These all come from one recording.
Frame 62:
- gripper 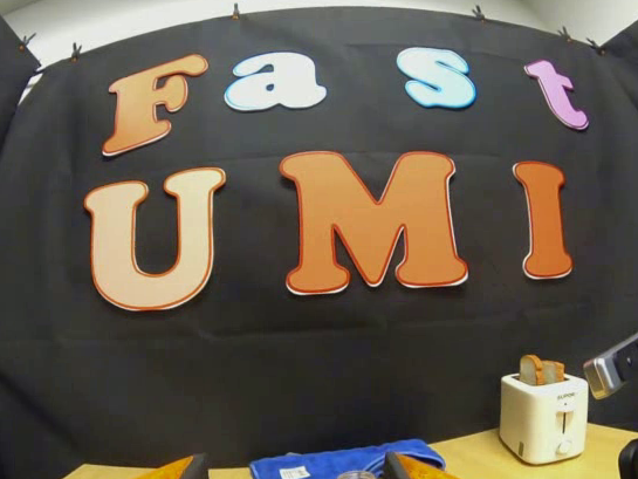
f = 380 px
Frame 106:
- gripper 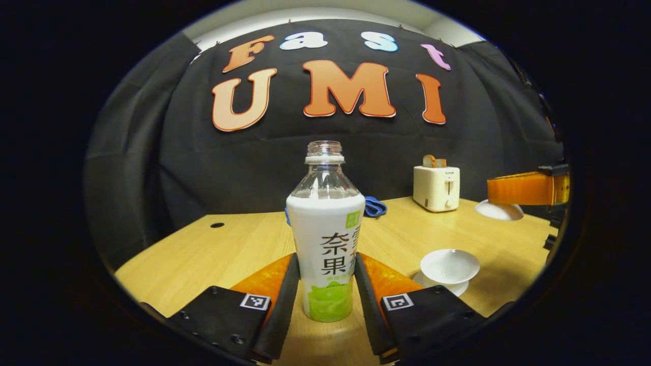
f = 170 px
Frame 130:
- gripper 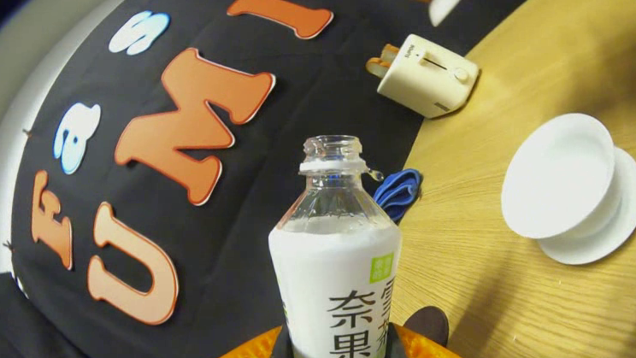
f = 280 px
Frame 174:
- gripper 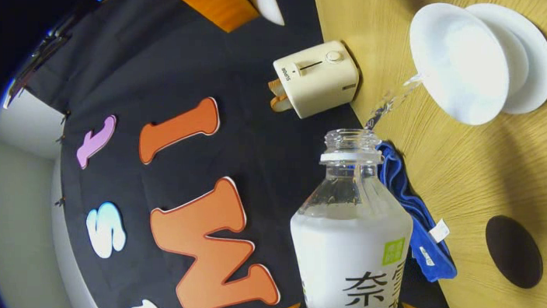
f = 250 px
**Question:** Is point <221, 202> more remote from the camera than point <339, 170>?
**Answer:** Yes.

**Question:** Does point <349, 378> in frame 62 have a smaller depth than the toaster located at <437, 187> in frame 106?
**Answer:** No.

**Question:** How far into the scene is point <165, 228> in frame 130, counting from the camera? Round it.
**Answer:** 20 in.

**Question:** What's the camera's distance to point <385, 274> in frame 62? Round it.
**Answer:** 26 in.

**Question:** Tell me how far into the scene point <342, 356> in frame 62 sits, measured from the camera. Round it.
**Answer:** 25 in.

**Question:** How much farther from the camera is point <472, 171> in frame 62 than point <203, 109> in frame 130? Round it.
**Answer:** 8 in.

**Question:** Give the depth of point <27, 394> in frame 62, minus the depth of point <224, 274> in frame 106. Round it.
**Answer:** 13 in.

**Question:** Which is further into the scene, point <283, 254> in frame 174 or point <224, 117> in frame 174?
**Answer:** Point <224, 117> in frame 174.

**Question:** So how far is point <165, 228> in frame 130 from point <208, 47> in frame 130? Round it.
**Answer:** 19 in.

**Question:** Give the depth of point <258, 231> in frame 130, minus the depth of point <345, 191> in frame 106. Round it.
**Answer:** 17 in.

